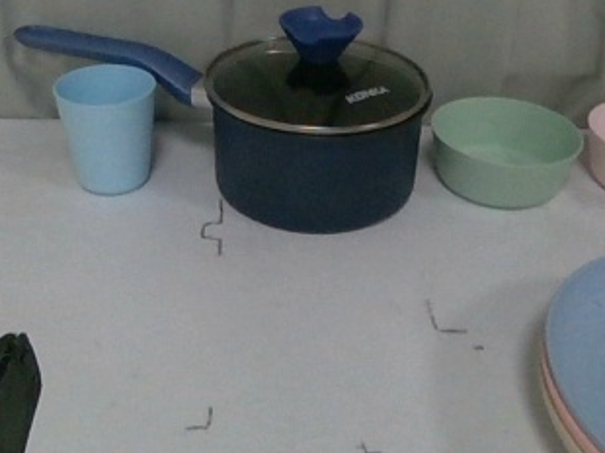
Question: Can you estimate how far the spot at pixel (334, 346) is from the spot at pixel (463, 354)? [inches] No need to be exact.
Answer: 3

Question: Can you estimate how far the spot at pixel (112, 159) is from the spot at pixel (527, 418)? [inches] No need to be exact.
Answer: 14

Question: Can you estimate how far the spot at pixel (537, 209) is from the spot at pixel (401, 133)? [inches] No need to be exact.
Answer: 6

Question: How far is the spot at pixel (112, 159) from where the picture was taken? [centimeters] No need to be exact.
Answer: 59

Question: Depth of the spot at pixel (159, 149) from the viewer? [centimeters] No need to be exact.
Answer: 69

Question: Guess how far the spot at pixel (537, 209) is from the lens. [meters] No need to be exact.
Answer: 0.62

